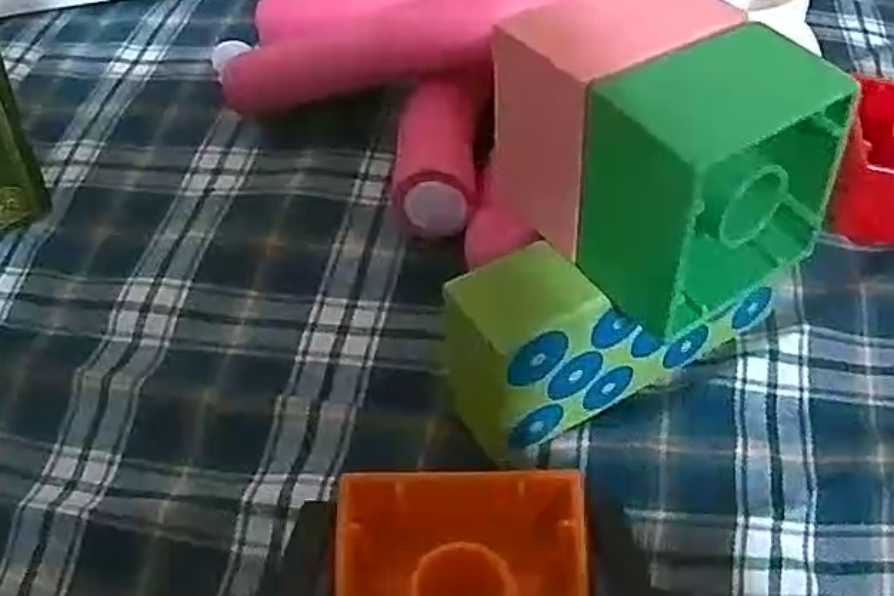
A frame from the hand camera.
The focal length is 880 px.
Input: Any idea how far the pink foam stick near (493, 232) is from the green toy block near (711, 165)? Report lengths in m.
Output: Going straight from the pink foam stick near (493, 232) to the green toy block near (711, 165) covers 0.059 meters.
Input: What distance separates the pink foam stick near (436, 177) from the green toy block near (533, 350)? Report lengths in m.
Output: The real-world distance between the pink foam stick near (436, 177) and the green toy block near (533, 350) is approximately 0.046 meters.
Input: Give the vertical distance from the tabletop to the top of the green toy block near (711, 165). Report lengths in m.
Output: The top of the green toy block near (711, 165) is 0.060 meters above the tabletop.
